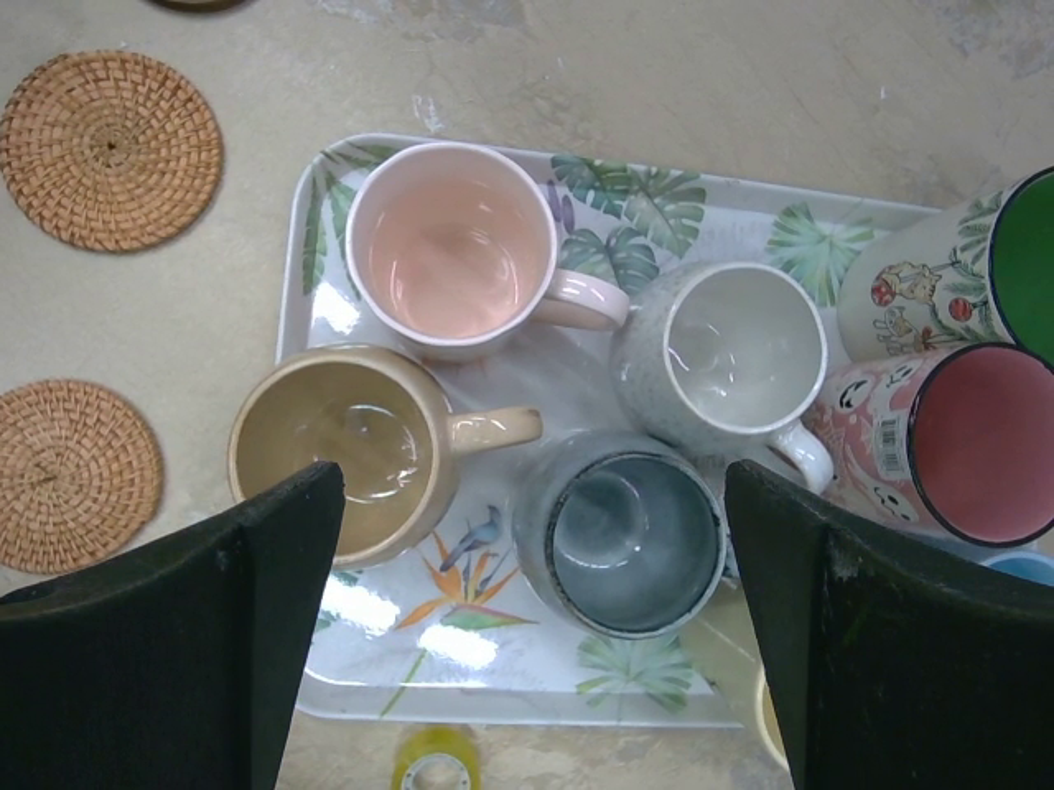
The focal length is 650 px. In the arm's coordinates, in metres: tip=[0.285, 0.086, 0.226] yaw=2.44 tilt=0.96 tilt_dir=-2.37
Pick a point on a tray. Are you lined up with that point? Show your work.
Tray: at (415, 642)
Where the gripper would land, going straight down: (484, 456)
Offset right in the image ≈ -0.037 m
Offset up in the image ≈ -0.100 m
Image right, in the arm's axes = (cos(yaw), sin(yaw)) = (cos(2.44), sin(2.44)) = (-0.764, 0.645)
Image up, in the arm's axes = (-sin(yaw), cos(yaw)) = (-0.645, -0.764)
Move = offset right × image right + offset up × image up = -0.037 × (-0.764, 0.645) + (-0.100) × (-0.645, -0.764) = (0.093, 0.053) m
Goal = tip + move = (0.285, 0.086) + (0.093, 0.053) = (0.378, 0.139) m
Distance to move = √(0.093² + 0.053²) = 0.107 m
Lined up (within 0.02 m)? 0.107 ≥ 0.02, so no
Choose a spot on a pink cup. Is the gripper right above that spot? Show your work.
Pink cup: at (939, 436)
Where the gripper would land, going straight down: (484, 456)
Offset right in the image ≈ 0.238 m
Offset up in the image ≈ 0.010 m
Image right, in the arm's axes = (cos(yaw), sin(yaw)) = (cos(2.44), sin(2.44)) = (-0.764, 0.645)
Image up, in the arm's axes = (-sin(yaw), cos(yaw)) = (-0.645, -0.764)
Move = offset right × image right + offset up × image up = 0.238 × (-0.764, 0.645) + 0.010 × (-0.645, -0.764) = (-0.188, 0.146) m
Goal = tip + move = (0.285, 0.086) + (-0.188, 0.146) = (0.097, 0.232) m
Distance to move = √((-0.188)² + 0.146²) = 0.238 m
Lined up (within 0.02 m)? 0.238 ≥ 0.02, so no
